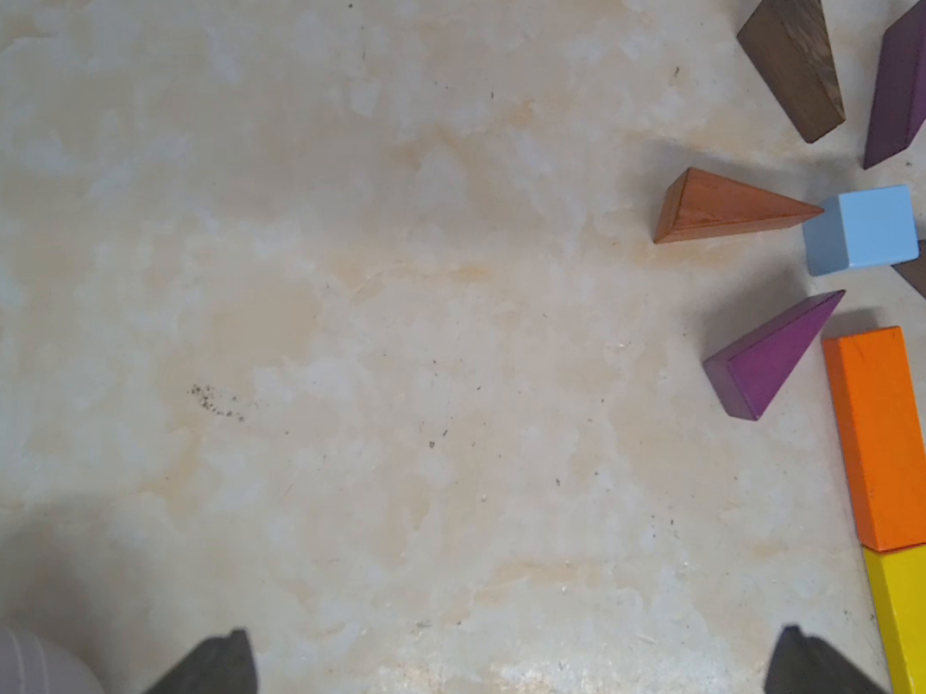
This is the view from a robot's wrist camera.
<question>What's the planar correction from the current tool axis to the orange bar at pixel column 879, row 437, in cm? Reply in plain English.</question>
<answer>To center the orange bar at pixel column 879, row 437 on the tool axis, the gripper moves 16.6 cm right and 6.4 cm down.</answer>
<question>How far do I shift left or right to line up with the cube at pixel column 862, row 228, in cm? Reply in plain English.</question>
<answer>The TCP must translate sideways to align with the cube at pixel column 862, row 228, by 15.0 cm right.</answer>
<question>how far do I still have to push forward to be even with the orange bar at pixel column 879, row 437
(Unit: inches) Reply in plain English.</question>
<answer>For the fingertips to be even with the orange bar at pixel column 879, row 437, the arm must advance 5.6 in.</answer>
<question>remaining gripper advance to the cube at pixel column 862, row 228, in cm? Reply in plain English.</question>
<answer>Only counting the approach direction, the cube at pixel column 862, row 228 is forward of the fingertip plane by 16.7 cm.</answer>
